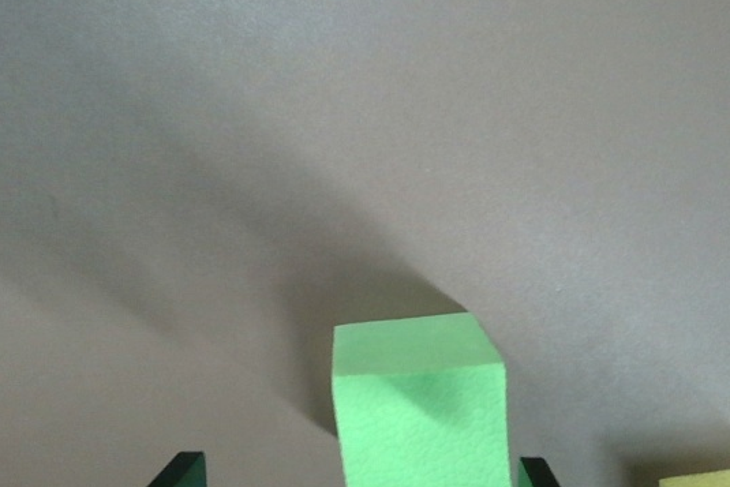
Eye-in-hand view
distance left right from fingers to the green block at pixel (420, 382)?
0.02 m right.
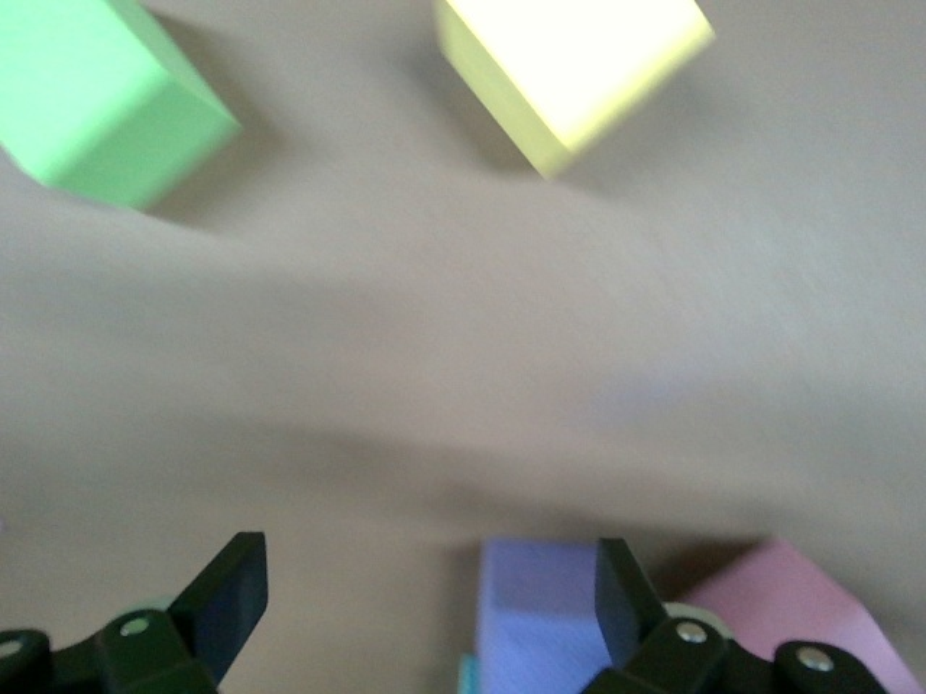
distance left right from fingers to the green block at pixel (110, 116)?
0.11 m left.
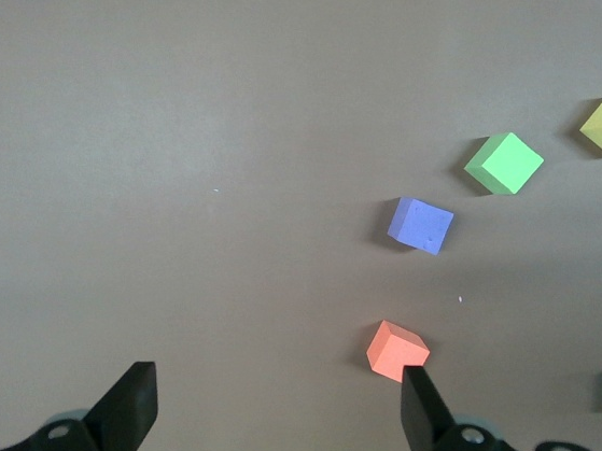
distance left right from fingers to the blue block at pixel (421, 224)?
0.16 m right.
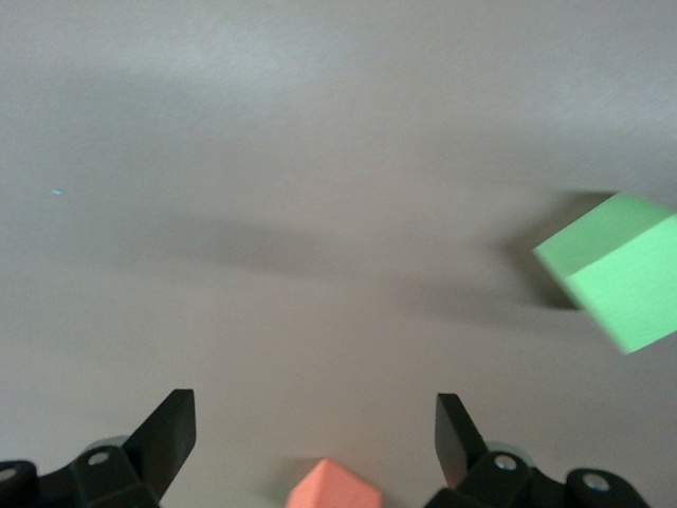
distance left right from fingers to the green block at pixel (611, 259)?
0.15 m right.
